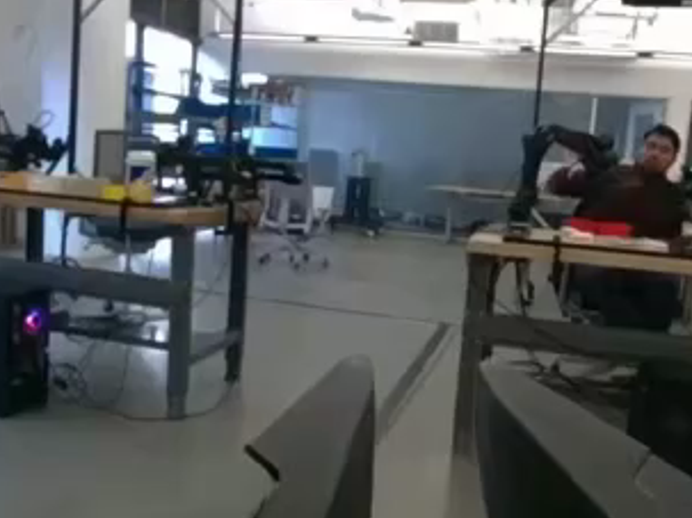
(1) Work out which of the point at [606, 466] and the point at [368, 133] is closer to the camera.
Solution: point at [606, 466]
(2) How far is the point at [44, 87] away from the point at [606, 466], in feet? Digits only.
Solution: 15.1
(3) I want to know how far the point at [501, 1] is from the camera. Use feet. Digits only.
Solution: 12.7
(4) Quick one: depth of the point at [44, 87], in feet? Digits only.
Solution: 13.8
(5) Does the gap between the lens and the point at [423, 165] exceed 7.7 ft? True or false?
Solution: true
